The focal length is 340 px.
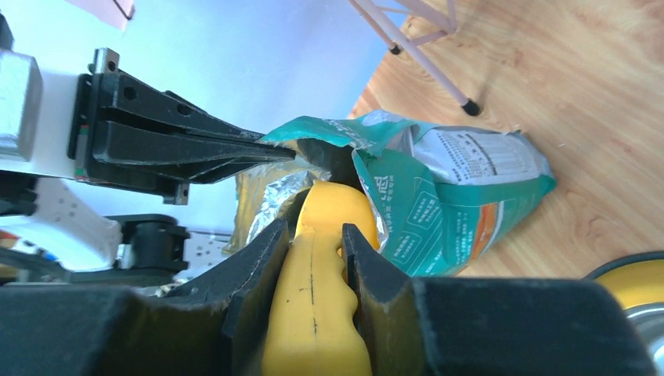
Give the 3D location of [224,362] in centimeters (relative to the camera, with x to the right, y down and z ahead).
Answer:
(-2.0, 3.3, 6.3)

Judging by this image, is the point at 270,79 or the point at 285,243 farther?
the point at 270,79

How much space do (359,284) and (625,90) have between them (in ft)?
1.431

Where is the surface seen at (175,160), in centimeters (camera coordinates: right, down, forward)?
(-9.5, -1.6, 20.8)

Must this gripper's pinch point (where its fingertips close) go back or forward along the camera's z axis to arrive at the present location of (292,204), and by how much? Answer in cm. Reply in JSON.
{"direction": "forward", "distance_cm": 10.5}

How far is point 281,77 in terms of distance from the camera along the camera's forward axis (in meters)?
0.726

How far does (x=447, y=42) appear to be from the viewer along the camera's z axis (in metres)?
0.580

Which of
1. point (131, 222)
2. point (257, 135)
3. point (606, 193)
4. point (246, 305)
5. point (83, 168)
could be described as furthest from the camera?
point (131, 222)

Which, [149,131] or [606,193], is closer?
[149,131]

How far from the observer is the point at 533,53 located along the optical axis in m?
0.449

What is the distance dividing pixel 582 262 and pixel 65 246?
1.861ft

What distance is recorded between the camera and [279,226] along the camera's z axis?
0.131 metres

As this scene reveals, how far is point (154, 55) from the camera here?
620 millimetres

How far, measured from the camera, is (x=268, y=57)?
0.688m

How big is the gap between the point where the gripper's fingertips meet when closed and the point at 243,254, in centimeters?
5.3

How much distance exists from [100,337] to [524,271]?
1.542 ft

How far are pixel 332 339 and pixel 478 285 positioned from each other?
42 millimetres

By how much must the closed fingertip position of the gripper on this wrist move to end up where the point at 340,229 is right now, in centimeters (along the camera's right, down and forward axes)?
(1.1, 0.1, 0.3)

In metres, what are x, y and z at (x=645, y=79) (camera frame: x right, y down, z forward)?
(0.329, -0.111, 0.346)

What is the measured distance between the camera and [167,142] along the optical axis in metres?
0.205

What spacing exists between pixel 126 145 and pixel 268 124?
61.9cm

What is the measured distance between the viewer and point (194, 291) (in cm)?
7.2

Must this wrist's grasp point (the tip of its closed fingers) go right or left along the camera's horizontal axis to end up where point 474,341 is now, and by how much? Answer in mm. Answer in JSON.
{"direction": "right", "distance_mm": 19}

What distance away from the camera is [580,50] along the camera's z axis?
40.2 cm

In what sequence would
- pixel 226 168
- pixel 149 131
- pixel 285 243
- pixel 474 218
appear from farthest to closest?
1. pixel 474 218
2. pixel 226 168
3. pixel 149 131
4. pixel 285 243

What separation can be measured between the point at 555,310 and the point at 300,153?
22.8 cm

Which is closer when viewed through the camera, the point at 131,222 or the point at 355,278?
the point at 355,278
